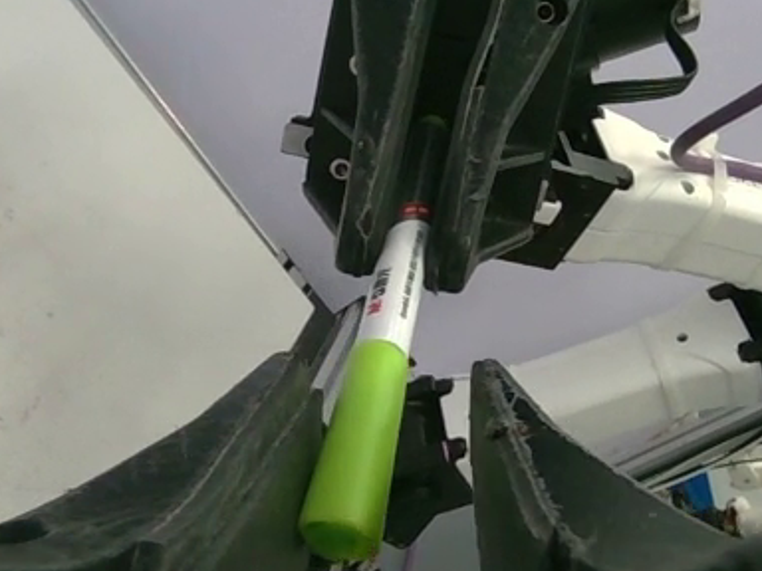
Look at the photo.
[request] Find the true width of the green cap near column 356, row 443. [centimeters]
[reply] 1.1 cm
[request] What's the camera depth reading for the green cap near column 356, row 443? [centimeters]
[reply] 12.6 cm
